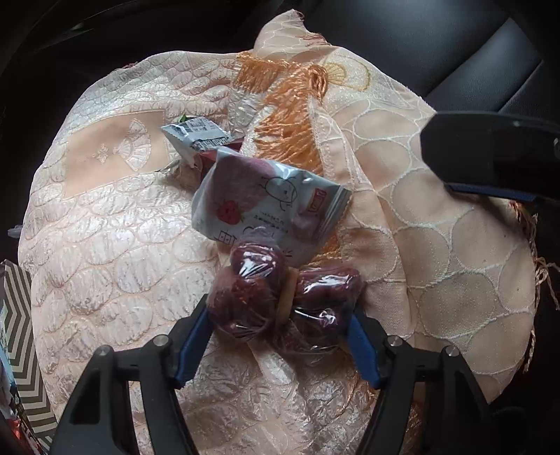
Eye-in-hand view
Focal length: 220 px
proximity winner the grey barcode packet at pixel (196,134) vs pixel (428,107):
Pixel (428,107).
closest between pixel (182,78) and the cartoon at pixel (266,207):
The cartoon at pixel (266,207).
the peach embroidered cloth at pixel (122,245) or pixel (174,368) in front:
Pixel (174,368).
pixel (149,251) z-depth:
128 millimeters.
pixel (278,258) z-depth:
100 millimeters.
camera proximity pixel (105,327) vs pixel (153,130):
Pixel (105,327).
